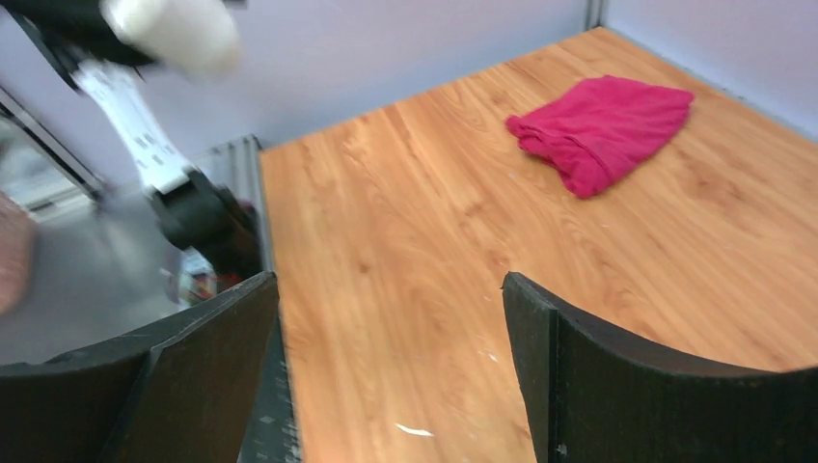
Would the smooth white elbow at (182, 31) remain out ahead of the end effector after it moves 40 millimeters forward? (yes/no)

yes

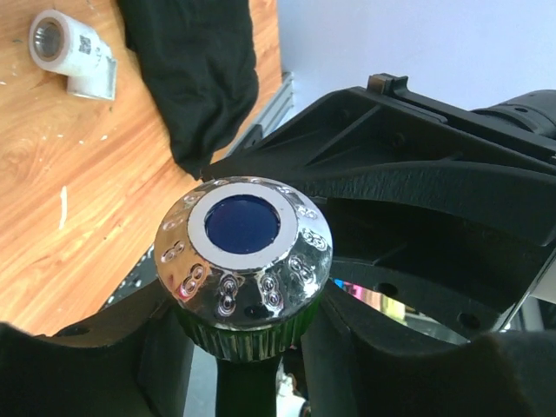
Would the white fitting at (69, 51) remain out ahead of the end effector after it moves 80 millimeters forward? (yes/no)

yes

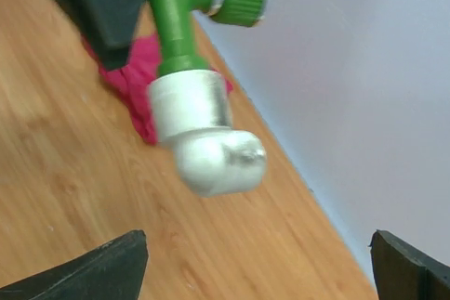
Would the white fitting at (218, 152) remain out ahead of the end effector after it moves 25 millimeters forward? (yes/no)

yes

